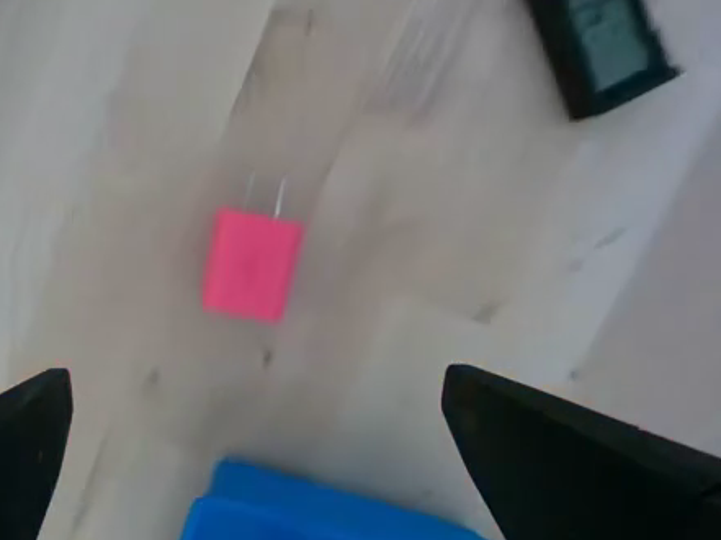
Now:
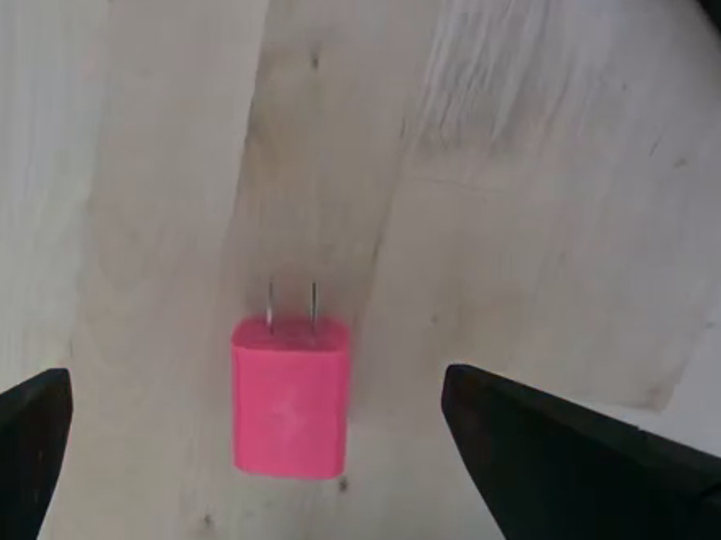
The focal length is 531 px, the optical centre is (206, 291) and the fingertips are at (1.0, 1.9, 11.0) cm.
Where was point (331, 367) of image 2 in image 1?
[289, 232]
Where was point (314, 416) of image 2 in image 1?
[270, 268]
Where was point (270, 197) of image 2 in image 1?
[258, 117]
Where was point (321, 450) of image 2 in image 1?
[269, 298]
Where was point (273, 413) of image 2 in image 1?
[241, 261]
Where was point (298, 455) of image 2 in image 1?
[252, 296]
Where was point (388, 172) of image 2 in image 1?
[345, 116]
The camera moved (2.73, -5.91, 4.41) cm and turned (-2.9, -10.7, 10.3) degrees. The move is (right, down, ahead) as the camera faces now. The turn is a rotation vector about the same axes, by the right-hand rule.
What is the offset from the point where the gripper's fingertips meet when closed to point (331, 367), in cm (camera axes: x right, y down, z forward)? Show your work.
Match in image 1: (289, 232)
Lens distortion: small
With the camera's turn undone = (289, 232) rotated by (2.9, 10.7, -10.3) degrees = (380, 177)
Disparity in y = 177 - 367 = -190 px
Pixels from centre = 177 - 291 = -114 px
Depth = (focal length × move down - pixels from centre × move ahead) / disparity = (531 × (-5.91) - (-114) × 4.41) / (-190) = (-3138.21 - (-502.74)) / (-190) = -2635.47 / (-190) = 13.9 cm
Right of the camera = (x - centre x) × depth / focal length = (331 - 206) × 13.9 / 531 = 3.3 cm
Down from the camera = (y - centre y) × depth / focal length = (367 - 291) × 13.9 / 531 = 2.0 cm
From the fingertips = (right, down, depth) - fingertips = (3.3, 2.0, 13.9) - (1.0, 1.9, 11.0) = (2.3, 0.1, 2.9) cm
Between the fingers? no
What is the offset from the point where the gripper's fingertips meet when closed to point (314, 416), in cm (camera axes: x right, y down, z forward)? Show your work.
Match in image 1: (270, 268)
Lens distortion: small
With the camera's turn undone = (270, 268) rotated by (2.9, 10.7, -10.3) degrees = (366, 219)
Disparity in y = 219 - 416 = -197 px
Pixels from centre = 219 - 291 = -72 px
Depth = (focal length × move down - pixels from centre × move ahead) / disparity = (531 × (-5.91) - (-72) × 4.41) / (-197) = (-3138.21 - (-317.52)) / (-197) = -2820.69 / (-197) = 14.3 cm
Right of the camera = (x - centre x) × depth / focal length = (314 - 206) × 14.3 / 531 = 2.9 cm
Down from the camera = (y - centre y) × depth / focal length = (416 - 291) × 14.3 / 531 = 3.4 cm
From the fingertips = (right, down, depth) - fingertips = (2.9, 3.4, 14.3) - (1.0, 1.9, 11.0) = (1.9, 1.5, 3.3) cm
Between the fingers? no
